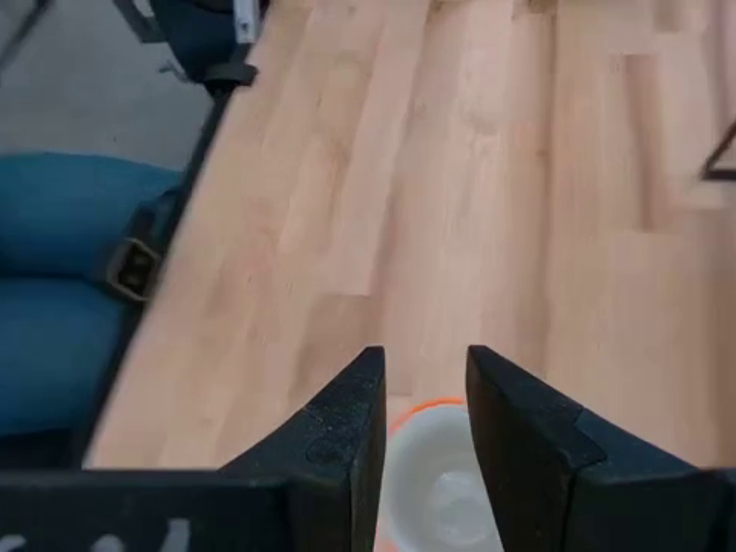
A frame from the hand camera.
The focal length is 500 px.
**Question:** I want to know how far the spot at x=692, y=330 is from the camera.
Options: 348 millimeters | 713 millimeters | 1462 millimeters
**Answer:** 348 millimeters

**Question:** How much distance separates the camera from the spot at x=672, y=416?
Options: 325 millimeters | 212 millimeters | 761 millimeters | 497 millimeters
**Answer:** 325 millimeters

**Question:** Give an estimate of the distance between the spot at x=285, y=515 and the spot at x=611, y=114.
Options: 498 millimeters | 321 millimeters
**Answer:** 498 millimeters

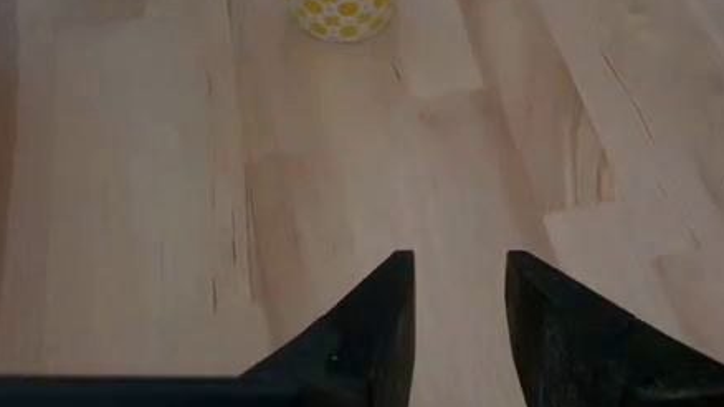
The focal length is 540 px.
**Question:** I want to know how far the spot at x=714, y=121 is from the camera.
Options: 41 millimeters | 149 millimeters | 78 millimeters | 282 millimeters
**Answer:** 282 millimeters

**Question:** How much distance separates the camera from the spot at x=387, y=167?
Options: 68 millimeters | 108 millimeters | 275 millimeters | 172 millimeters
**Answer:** 275 millimeters

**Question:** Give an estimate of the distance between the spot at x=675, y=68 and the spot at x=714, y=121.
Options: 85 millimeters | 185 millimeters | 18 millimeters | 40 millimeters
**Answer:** 40 millimeters

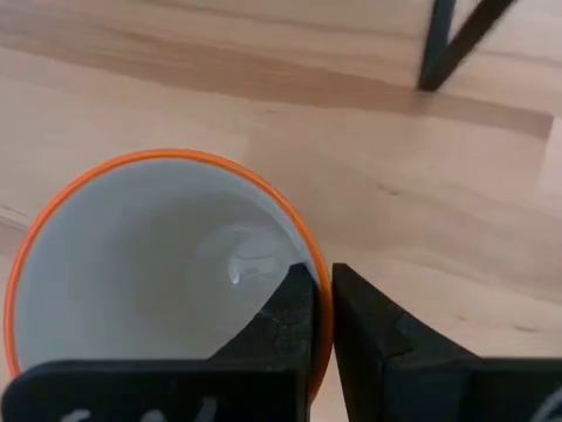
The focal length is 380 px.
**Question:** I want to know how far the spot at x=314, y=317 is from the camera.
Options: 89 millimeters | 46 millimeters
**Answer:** 89 millimeters

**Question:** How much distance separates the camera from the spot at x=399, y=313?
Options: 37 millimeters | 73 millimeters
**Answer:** 73 millimeters

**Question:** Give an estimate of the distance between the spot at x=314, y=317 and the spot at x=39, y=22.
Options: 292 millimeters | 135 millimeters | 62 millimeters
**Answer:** 292 millimeters

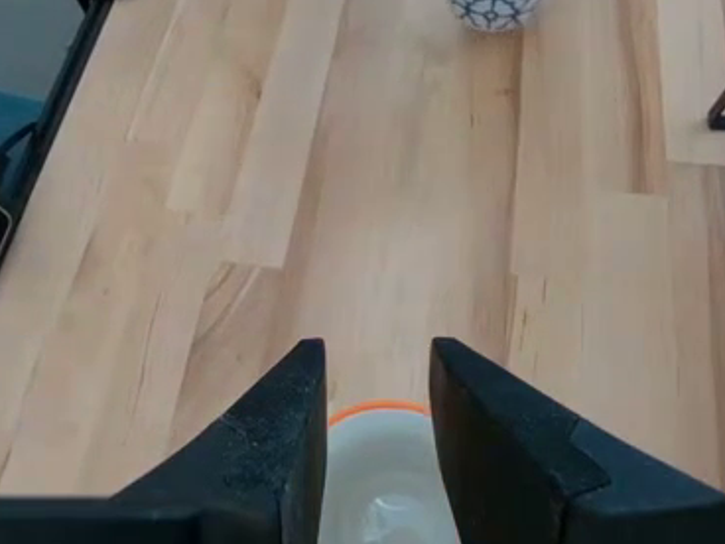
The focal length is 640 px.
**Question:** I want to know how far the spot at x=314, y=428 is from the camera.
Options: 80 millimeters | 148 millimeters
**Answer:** 80 millimeters

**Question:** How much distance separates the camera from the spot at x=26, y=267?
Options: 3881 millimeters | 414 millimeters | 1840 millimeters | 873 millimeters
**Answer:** 414 millimeters

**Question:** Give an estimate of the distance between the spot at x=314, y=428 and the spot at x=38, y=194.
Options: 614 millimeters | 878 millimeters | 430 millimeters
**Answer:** 430 millimeters

